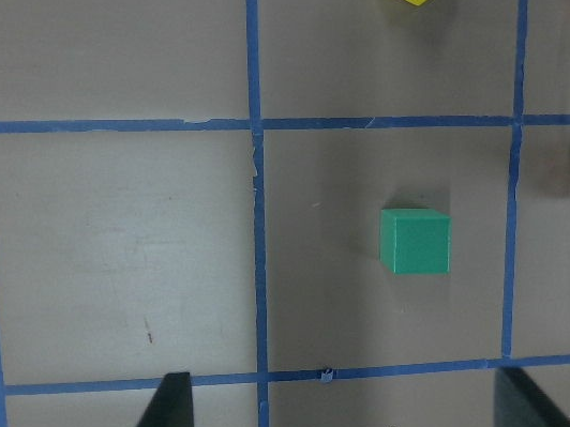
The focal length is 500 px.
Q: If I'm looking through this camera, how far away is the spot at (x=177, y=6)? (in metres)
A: 0.424 m
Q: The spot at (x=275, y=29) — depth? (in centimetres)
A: 43.0 cm
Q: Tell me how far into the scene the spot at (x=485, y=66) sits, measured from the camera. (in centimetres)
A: 44.4 cm
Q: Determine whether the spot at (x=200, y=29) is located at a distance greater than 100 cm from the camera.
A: no
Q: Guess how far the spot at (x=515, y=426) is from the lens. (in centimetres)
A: 13.0 cm
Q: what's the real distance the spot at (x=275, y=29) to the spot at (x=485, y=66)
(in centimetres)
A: 19.4 cm
